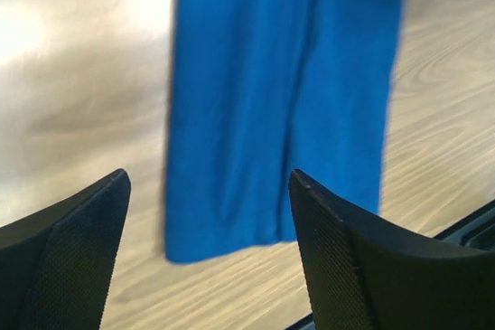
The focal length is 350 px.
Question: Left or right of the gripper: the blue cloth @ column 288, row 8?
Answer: right

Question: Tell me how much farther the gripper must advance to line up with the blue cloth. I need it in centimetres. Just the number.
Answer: 16.1

